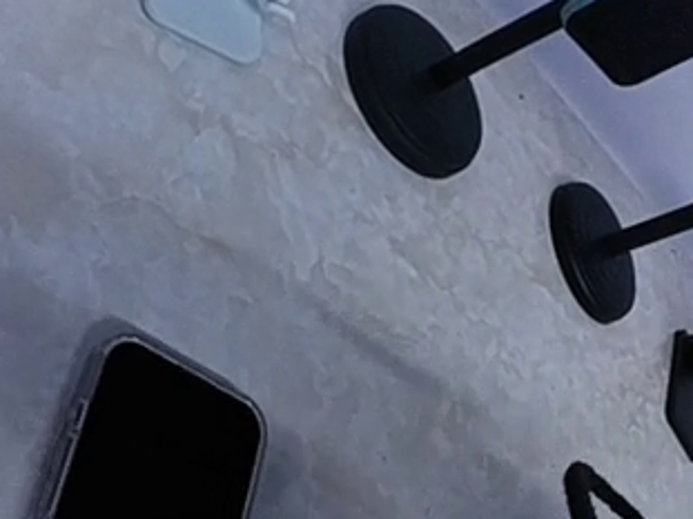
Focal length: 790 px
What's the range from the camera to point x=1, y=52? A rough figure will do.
Close to 27 centimeters.
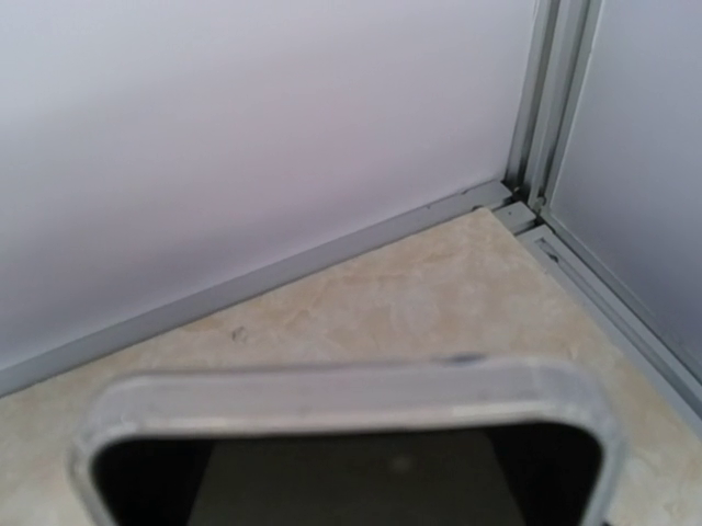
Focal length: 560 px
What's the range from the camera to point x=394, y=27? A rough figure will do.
Close to 31 centimeters.
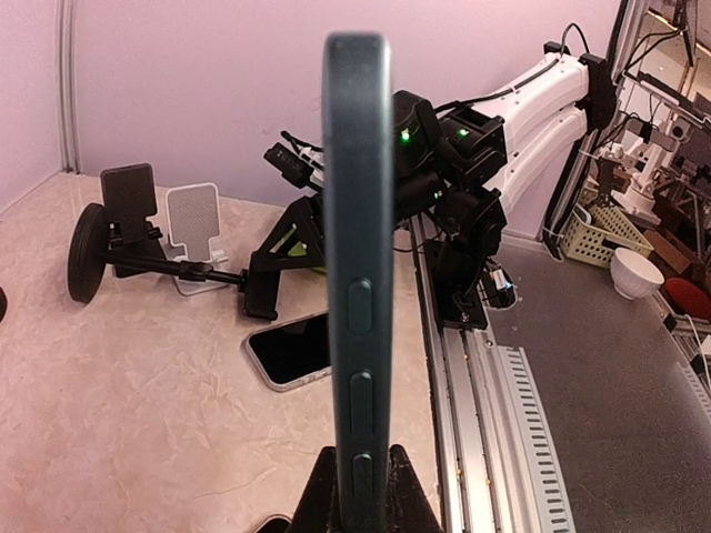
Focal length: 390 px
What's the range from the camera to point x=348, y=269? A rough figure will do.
Close to 5 centimeters.
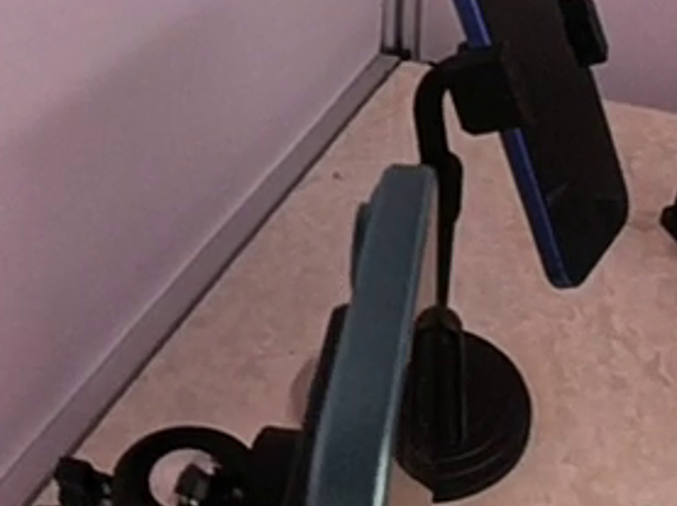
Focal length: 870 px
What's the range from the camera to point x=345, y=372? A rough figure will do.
Close to 9 centimeters.
